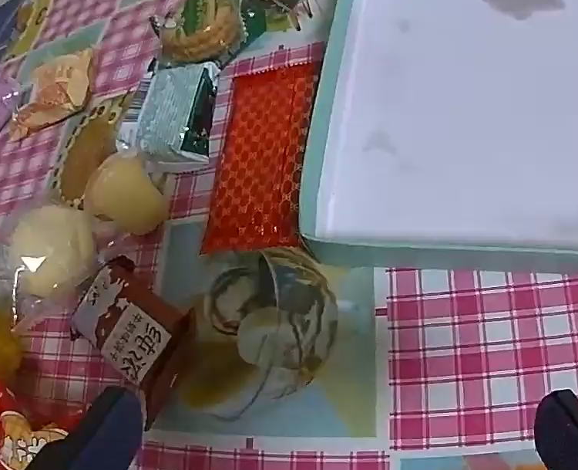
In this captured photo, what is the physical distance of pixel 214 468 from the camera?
7.77 inches

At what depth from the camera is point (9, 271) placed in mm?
254

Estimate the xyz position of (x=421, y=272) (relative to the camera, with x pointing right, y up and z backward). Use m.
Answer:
(0.060, -0.017, -0.211)

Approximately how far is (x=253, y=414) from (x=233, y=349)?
1.31 inches

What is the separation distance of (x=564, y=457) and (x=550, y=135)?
0.608 feet

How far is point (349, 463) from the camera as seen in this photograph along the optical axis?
181 mm

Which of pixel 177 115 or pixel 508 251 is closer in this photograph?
pixel 508 251

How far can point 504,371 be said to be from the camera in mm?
179

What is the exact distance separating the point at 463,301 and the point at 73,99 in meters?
0.297

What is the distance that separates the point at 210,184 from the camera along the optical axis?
0.900 ft

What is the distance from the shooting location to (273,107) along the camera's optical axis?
26.8 cm

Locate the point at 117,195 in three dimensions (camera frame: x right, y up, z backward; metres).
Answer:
(-0.095, 0.022, -0.251)

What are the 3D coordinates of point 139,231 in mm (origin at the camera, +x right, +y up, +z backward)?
(-85, 3, -261)

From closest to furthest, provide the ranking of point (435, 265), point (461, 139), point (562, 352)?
point (562, 352) < point (435, 265) < point (461, 139)

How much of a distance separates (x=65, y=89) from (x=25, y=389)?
0.213 metres

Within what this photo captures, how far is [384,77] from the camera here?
26.5cm

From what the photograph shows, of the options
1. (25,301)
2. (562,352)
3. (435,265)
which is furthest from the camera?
(25,301)

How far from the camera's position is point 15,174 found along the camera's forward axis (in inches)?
13.91

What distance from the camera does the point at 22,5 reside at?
52.0 cm

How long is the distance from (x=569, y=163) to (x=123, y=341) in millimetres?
237

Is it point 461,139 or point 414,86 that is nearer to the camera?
point 461,139

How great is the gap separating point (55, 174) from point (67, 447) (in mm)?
300

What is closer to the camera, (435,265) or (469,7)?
(435,265)
